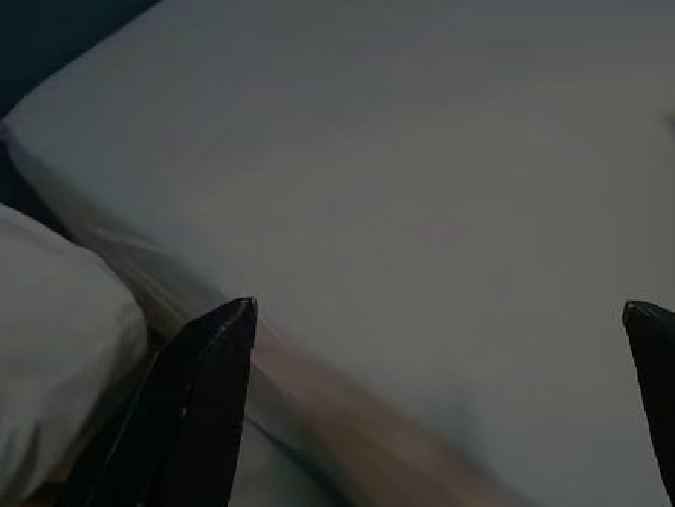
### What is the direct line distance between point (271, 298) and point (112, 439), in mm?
approx 351 millimeters

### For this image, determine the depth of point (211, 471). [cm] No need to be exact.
About 9 centimeters.

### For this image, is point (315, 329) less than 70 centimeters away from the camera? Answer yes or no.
Yes.

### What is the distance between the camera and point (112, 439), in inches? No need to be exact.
3 inches, roughly.

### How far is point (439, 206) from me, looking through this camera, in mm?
Close to 439 millimeters.

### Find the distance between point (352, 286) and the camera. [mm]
About 417 millimeters.

